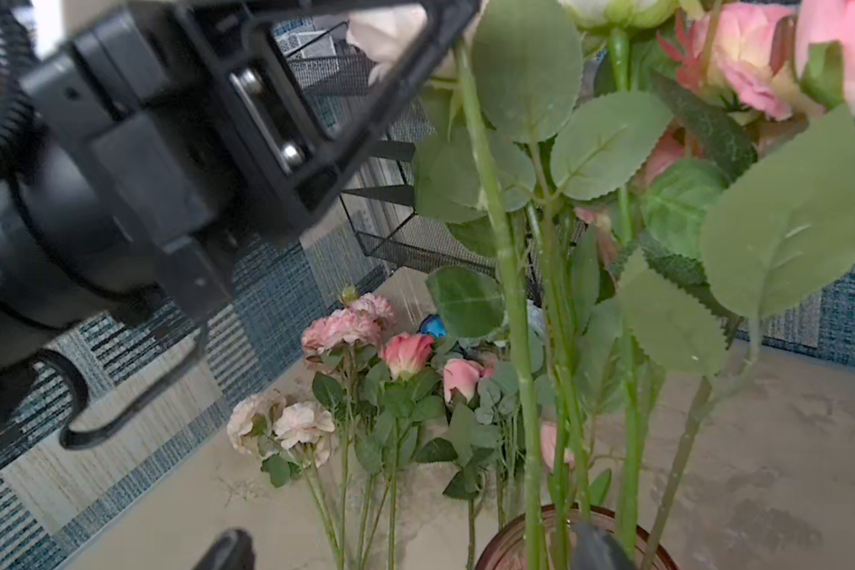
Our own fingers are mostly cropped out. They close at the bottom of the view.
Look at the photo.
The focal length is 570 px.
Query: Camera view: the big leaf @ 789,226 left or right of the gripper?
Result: Should be right.
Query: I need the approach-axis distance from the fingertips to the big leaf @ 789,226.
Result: About 0.101 m, forward only.
